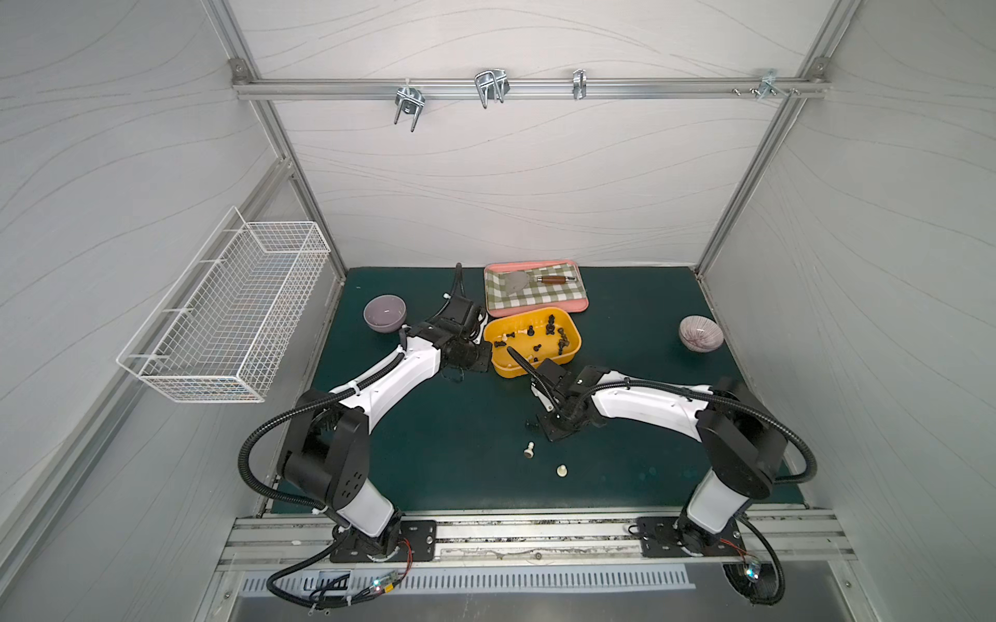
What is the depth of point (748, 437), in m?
0.49
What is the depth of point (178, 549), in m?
0.64
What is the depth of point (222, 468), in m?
0.75
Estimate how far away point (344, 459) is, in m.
0.44
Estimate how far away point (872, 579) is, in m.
0.72
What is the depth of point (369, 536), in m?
0.62
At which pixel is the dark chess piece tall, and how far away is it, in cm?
(563, 341), 105.1 cm
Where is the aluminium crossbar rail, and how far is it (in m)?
(244, 88), 0.781 m
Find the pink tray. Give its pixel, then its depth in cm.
(510, 288), 117.6 cm
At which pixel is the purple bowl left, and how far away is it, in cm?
(386, 313), 107.8 cm
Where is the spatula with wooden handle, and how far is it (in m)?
(514, 281), 1.192 m
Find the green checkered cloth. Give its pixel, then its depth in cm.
(532, 293), 117.0 cm
